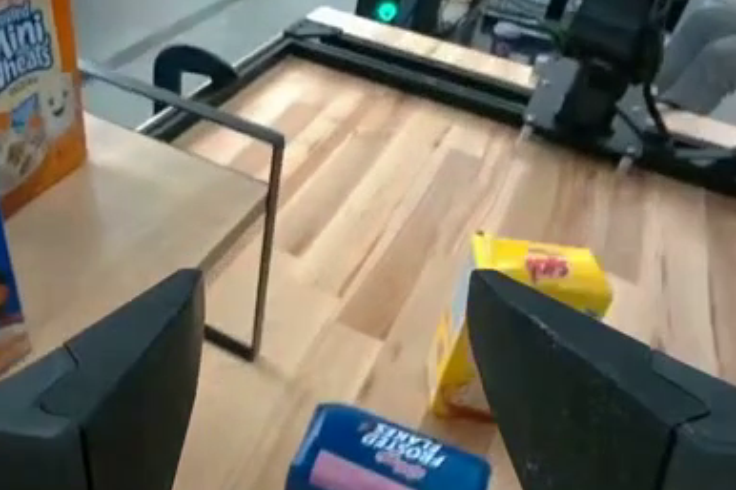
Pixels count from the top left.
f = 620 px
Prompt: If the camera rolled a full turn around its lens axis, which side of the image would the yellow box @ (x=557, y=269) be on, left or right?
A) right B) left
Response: A

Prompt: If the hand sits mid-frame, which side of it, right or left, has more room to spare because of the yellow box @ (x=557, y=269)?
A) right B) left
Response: B

